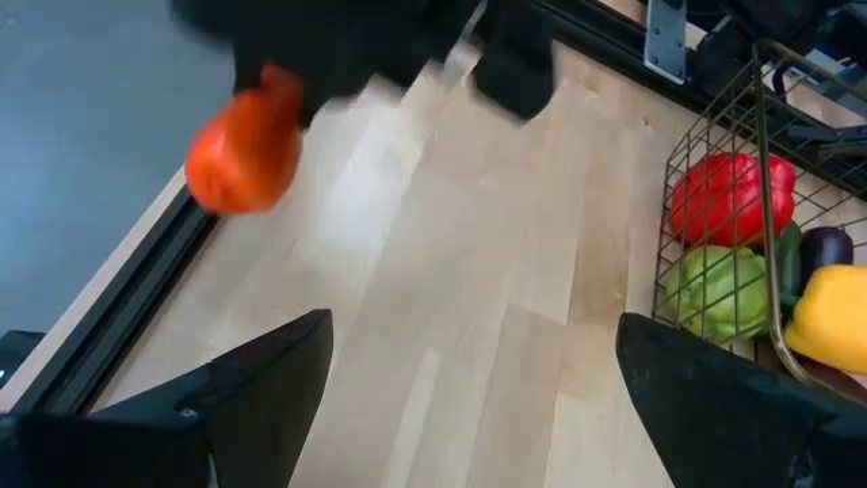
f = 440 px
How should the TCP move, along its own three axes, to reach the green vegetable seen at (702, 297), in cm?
17.2 cm right; 7.9 cm down; 17.5 cm forward
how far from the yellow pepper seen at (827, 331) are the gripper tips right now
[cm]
31.8 cm
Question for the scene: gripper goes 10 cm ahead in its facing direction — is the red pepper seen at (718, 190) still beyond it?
yes
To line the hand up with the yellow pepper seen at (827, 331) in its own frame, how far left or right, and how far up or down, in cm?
25.5 cm right; 9.9 cm down
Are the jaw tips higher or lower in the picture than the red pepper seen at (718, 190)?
lower
